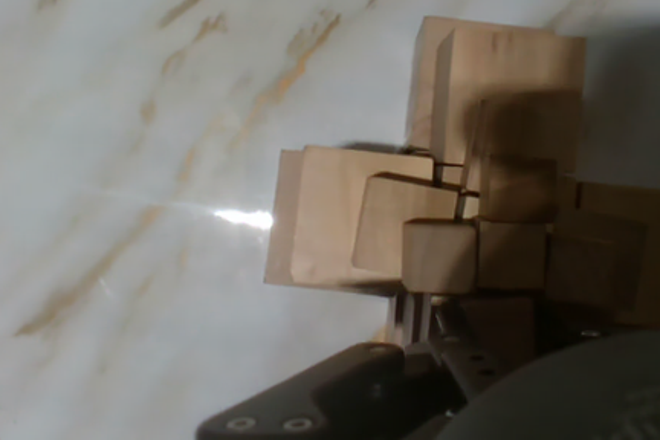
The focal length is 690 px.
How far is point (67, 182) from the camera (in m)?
0.35
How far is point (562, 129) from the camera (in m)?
0.25
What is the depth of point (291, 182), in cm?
29.5
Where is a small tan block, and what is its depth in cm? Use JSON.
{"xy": [440, 240], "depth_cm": 20.2}
